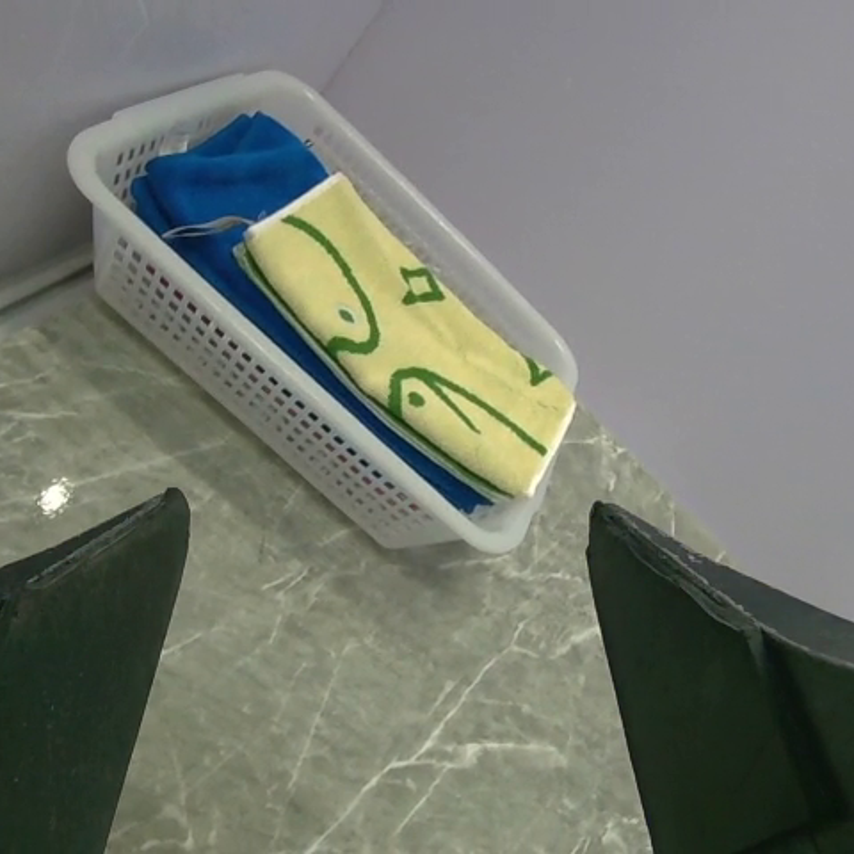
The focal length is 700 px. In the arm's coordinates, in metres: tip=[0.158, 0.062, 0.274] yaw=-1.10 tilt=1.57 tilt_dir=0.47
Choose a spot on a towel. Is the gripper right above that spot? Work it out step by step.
Towel: at (351, 285)
Where the gripper would land: (39, 762)
Offset right in the image ≈ 0.072 m
Offset up in the image ≈ 0.285 m
Image right, in the arm's axes = (cos(yaw), sin(yaw)) = (cos(-1.10), sin(-1.10)) = (0.454, -0.891)
Image up, in the arm's axes = (-sin(yaw), cos(yaw)) = (0.891, 0.454)
Move = offset right × image right + offset up × image up = 0.072 × (0.454, -0.891) + 0.285 × (0.891, 0.454) = (0.287, 0.065) m
New position = tip + move = (0.158, 0.062) + (0.287, 0.065) = (0.445, 0.127) m
Length of the move = √(0.287² + 0.065²) = 0.294 m
Lined up (within 0.02 m)? 0.294 ≥ 0.02, so no
